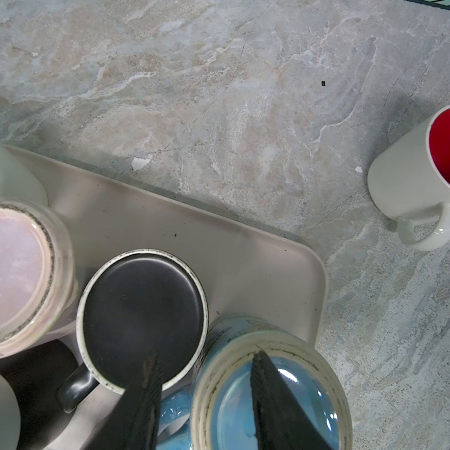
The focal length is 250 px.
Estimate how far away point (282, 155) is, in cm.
29.6
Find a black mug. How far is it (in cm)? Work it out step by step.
Location: (143, 311)
Edge pixels: (76, 322), (200, 352)
Size in pixels = √((200 - 76)² + (352 - 322)²) = 128 px
Actual size ≈ 7.8 cm
Depth = focal length · actual size / size in pixels = 250 · 7.8 / 128 = 15.2 cm
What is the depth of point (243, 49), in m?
0.329
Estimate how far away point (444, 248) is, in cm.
27.9
